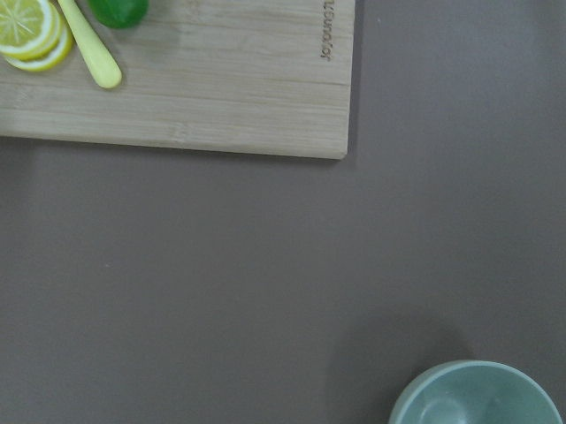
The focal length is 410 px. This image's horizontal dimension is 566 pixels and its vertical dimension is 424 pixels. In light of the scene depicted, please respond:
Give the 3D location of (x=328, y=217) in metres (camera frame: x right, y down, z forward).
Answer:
(0.039, 0.003, 0.347)

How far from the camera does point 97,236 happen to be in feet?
1.096

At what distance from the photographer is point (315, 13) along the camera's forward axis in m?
0.348

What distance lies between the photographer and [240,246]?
34.0 cm

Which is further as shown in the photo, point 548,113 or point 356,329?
point 548,113

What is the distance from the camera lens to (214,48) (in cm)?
34.1

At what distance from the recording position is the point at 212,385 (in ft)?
1.081

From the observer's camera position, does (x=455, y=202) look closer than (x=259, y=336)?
No

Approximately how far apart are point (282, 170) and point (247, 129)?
1.79 inches

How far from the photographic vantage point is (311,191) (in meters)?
0.349

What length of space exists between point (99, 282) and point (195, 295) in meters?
0.077

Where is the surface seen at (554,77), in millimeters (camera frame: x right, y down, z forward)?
(248, -125, 373)

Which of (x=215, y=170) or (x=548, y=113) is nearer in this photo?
(x=215, y=170)

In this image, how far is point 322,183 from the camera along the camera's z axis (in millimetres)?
350

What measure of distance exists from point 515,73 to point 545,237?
149mm

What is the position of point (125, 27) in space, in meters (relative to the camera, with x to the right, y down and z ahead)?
(-0.128, -0.151, 0.333)

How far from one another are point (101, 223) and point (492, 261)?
33.2cm

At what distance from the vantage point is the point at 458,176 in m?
0.359

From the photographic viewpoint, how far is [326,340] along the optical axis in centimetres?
33.9

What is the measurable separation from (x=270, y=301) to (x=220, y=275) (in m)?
0.046

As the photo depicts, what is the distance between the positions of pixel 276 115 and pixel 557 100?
0.258m
